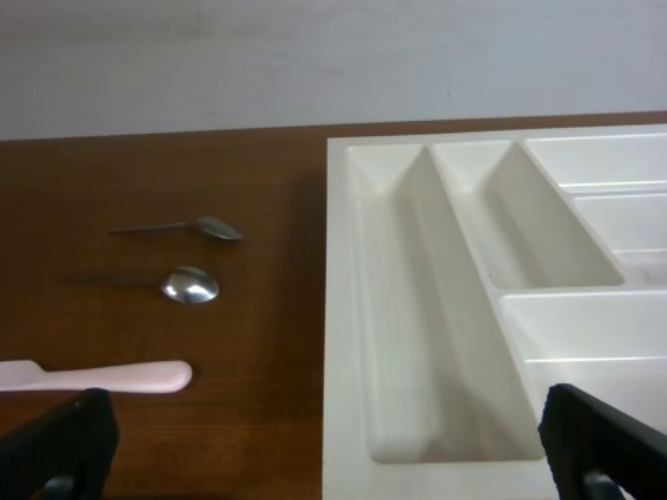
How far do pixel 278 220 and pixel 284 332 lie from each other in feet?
0.450

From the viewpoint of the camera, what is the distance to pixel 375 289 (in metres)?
0.332

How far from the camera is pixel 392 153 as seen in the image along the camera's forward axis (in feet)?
1.344

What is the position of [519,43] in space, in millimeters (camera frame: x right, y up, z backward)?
(215, 239, -521)

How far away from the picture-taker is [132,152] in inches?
21.33

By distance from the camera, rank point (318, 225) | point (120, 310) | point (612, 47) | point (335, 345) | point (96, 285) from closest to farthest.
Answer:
point (335, 345)
point (120, 310)
point (96, 285)
point (318, 225)
point (612, 47)

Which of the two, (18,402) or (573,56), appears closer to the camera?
(18,402)

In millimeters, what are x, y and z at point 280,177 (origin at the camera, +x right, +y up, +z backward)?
(-56, 76, -473)

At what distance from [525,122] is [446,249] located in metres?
0.325

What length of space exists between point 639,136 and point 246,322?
0.381 m

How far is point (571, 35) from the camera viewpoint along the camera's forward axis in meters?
0.516

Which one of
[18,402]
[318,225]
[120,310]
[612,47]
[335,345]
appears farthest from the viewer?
[612,47]

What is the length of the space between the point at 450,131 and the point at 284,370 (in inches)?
15.16

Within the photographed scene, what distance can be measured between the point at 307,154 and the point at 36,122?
0.361m

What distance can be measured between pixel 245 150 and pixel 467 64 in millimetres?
282

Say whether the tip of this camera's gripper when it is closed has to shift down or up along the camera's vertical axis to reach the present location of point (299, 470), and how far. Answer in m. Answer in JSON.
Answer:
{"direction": "down", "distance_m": 0.078}

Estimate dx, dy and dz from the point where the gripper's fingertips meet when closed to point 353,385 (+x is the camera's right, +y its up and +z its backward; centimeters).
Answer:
(1.0, -2.7, -10.7)

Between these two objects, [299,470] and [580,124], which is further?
[580,124]

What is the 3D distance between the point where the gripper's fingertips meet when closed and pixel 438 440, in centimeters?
16.5

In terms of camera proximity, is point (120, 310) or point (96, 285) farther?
point (96, 285)

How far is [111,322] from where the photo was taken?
12.45 inches

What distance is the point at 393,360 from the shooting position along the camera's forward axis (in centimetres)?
28.0

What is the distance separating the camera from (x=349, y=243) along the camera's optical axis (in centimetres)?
28.5

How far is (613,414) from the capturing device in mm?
76

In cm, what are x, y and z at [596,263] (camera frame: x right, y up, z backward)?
(16.4, -0.8, -28.0)

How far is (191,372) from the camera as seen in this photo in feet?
0.910

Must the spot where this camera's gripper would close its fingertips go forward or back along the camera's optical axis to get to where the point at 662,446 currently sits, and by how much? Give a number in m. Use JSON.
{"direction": "back", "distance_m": 0.029}
